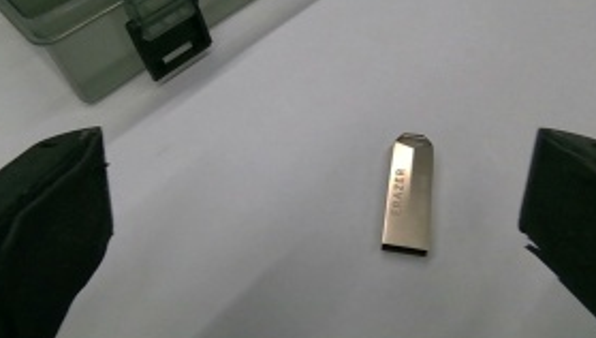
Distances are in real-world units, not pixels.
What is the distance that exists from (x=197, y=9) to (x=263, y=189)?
0.234 feet

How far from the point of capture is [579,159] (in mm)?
73

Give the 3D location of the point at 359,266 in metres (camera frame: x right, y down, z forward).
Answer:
(0.016, 0.026, 0.126)

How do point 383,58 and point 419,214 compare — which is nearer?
point 419,214

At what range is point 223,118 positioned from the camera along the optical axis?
0.522 feet

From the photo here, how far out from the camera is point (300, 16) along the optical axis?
0.617ft

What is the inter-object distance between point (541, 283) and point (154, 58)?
0.14 meters

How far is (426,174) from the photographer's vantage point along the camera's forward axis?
0.14m

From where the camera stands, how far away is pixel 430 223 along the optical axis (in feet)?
0.42

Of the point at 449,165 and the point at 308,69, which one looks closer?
the point at 449,165

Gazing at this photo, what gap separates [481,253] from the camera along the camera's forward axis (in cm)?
12.5

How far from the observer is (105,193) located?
0.307 ft

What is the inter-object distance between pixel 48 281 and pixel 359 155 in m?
0.10

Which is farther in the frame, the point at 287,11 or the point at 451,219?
the point at 287,11

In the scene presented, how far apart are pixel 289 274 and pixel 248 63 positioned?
8.5 centimetres

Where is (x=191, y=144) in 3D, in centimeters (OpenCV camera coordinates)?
(-3.6, -0.8, 15.4)

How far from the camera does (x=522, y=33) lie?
0.17 meters

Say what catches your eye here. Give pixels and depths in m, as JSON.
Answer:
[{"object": "USB stick", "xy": [409, 193], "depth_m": 0.135}]
